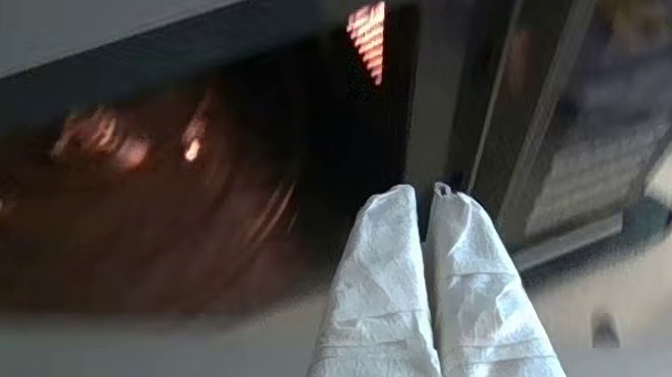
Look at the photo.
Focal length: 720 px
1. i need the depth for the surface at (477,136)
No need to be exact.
329 mm
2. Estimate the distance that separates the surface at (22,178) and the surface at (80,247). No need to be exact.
62 mm
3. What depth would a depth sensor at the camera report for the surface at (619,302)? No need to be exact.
454 mm
